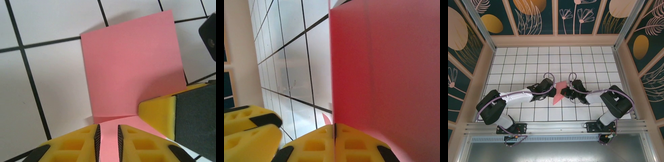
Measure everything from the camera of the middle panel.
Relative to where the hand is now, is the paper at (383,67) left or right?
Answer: Right.
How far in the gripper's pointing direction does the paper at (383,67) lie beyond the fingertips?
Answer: 0.016 meters.
